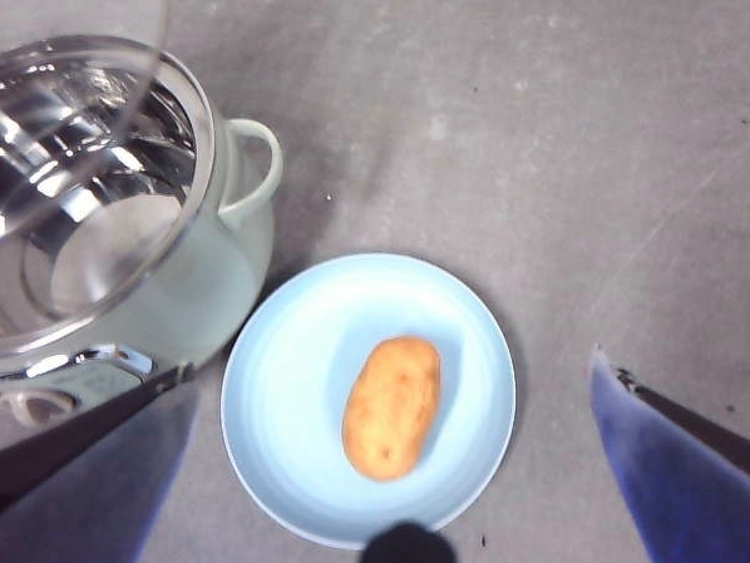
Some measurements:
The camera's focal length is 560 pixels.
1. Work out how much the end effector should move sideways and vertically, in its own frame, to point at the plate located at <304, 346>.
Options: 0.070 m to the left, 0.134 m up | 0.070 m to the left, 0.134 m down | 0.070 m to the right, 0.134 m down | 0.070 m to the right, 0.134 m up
0.070 m to the left, 0.134 m down
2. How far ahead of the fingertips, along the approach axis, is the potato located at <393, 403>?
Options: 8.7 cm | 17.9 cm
17.9 cm
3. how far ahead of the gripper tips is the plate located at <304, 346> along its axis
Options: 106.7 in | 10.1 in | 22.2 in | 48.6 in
10.1 in
